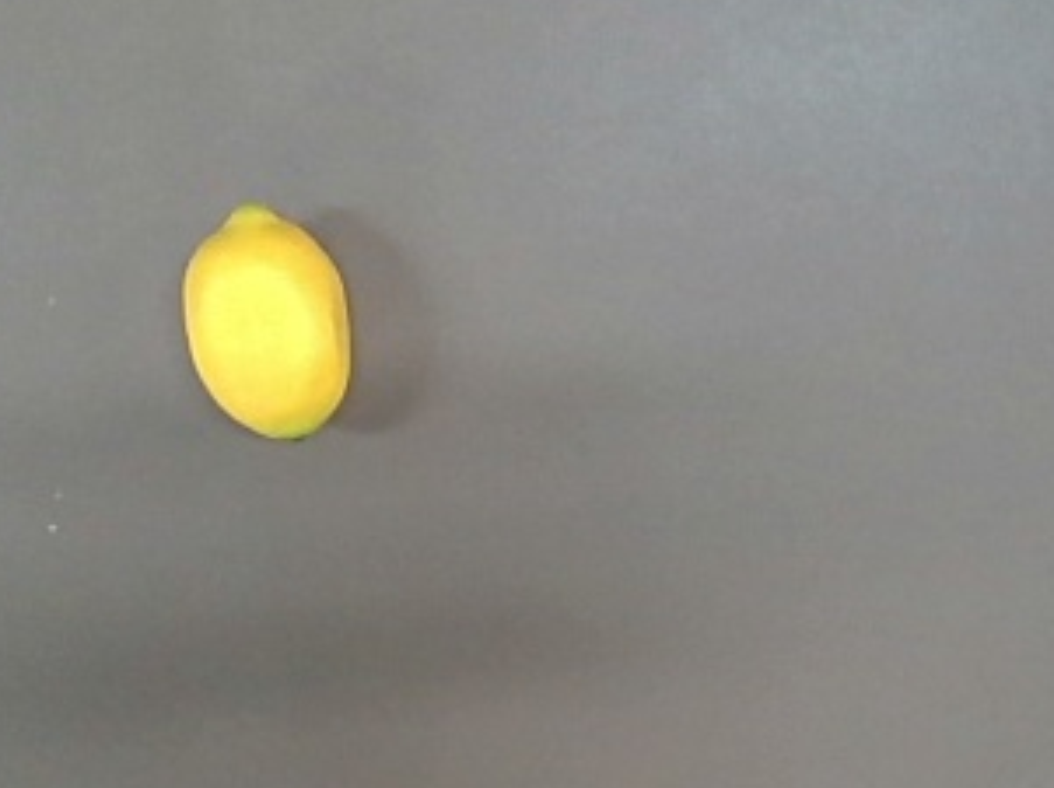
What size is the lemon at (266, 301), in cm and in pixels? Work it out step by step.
Real size ≈ 8.7 cm
Edges: (266, 208), (266, 436)
Size in pixels = 436 − 208 = 228 px
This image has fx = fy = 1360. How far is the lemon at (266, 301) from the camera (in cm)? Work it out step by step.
Distance = focal length × real size ÷ size in pixels = 1360 × 8.7 ÷ 228 = 51.9 cm
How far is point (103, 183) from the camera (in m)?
0.551
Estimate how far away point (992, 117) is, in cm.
53.8
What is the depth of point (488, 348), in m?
0.565
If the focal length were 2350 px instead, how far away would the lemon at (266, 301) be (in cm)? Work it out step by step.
Distance = focal length × real size ÷ size in pixels = 2350 × 8.7 ÷ 228 = 89.7 cm
